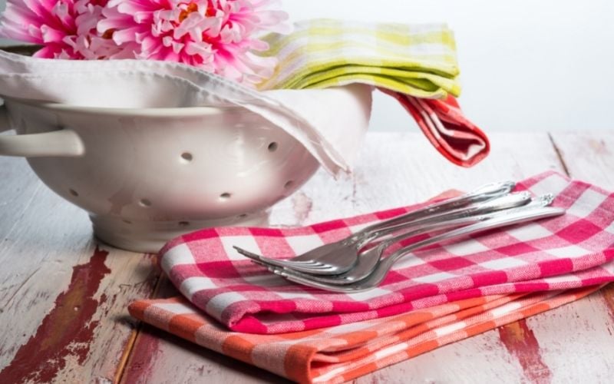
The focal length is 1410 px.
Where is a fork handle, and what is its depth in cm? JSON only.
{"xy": [480, 228], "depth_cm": 87.3}
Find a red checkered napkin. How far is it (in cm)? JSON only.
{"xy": [447, 127], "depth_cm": 97.0}
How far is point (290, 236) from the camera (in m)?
0.895
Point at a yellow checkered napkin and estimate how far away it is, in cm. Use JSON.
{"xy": [365, 57], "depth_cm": 89.3}
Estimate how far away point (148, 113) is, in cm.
82.0
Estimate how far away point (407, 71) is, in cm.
91.1
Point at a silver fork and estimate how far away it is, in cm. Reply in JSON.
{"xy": [407, 250], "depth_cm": 84.6}
